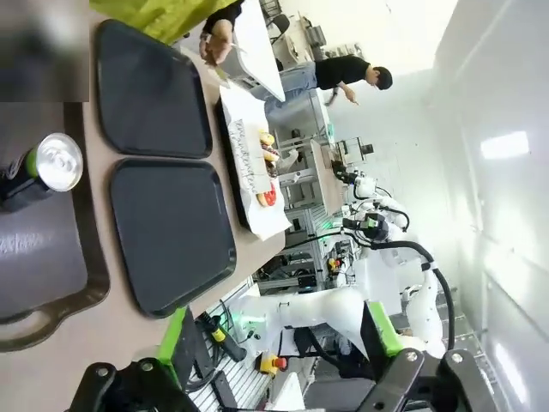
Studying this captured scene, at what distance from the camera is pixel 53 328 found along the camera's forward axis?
0.26m

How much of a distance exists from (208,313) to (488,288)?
3.70m

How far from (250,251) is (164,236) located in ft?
1.13

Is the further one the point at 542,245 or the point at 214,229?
the point at 542,245

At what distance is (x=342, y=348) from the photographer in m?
2.81

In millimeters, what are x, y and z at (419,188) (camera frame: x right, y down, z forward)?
(2268, -335, 4485)

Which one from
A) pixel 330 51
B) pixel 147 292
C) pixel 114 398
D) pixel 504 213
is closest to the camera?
pixel 114 398

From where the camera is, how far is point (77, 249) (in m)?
0.34

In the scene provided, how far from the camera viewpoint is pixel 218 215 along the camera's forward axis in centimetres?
70.9

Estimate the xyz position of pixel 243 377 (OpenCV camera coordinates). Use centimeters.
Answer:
(-10.3, 55.2, 92.4)

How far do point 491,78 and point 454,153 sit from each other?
5.609 feet

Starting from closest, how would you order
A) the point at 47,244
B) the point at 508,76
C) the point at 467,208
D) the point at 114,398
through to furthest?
the point at 114,398, the point at 47,244, the point at 508,76, the point at 467,208

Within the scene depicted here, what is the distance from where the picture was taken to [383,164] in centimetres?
463.3

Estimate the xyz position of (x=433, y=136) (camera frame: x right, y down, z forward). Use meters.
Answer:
(2.406, -1.102, 4.195)

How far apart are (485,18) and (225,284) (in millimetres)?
2807

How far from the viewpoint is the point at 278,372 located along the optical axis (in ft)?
3.90

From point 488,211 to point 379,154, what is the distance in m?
2.04

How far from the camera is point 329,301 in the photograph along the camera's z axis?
927 millimetres

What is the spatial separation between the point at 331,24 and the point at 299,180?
10.325 feet

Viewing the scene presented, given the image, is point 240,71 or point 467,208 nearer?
point 240,71

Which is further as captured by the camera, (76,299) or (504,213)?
(504,213)

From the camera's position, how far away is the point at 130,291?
418 millimetres

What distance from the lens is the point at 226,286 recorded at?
0.68 m
